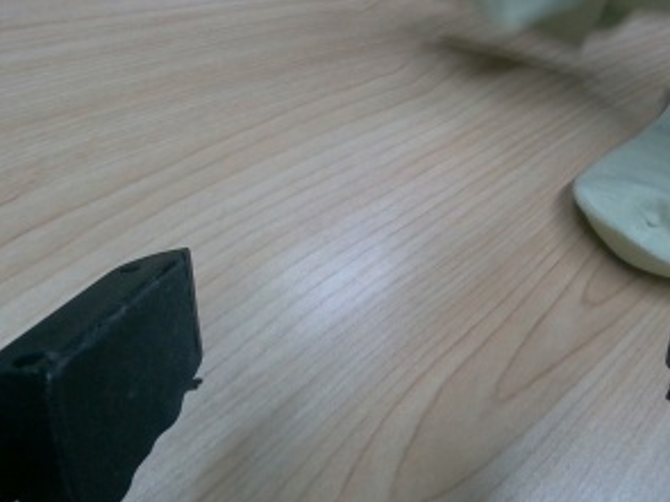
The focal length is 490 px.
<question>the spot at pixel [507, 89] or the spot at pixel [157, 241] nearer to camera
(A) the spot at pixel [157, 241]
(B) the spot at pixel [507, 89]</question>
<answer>A</answer>
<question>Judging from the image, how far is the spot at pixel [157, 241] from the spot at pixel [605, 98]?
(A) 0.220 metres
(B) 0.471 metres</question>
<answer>A</answer>
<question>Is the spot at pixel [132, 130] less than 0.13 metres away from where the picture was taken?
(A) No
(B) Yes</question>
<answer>A</answer>
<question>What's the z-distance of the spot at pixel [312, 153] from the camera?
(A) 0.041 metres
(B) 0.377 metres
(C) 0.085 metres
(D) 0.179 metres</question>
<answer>D</answer>
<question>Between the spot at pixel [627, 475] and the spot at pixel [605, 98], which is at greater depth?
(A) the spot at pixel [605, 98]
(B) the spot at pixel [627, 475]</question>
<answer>A</answer>
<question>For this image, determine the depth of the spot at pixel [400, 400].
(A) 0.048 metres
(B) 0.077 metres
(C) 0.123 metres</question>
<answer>C</answer>
